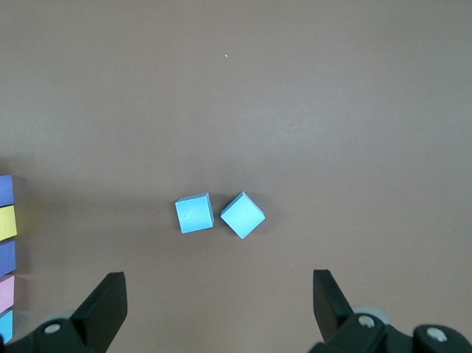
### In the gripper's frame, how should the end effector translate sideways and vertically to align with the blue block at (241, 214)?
Shift 1.6 centimeters to the right and 9.3 centimeters down.

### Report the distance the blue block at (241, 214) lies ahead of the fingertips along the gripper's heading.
43.1 centimeters or so.

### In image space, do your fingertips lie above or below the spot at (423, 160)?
The fingertips appear below the spot at (423, 160) in the image.

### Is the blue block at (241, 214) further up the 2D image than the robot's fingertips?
Yes.

